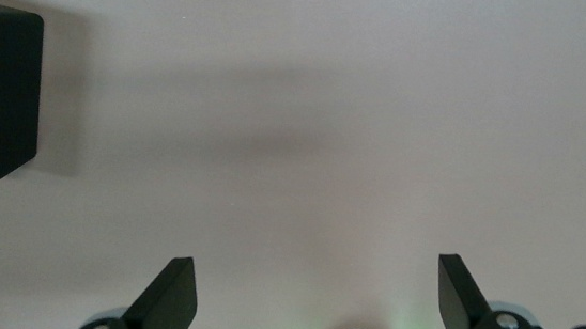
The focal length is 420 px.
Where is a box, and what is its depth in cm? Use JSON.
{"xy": [17, 89], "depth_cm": 54.2}
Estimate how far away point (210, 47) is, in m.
0.592
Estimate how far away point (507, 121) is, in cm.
61.2
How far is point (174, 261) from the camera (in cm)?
16.0
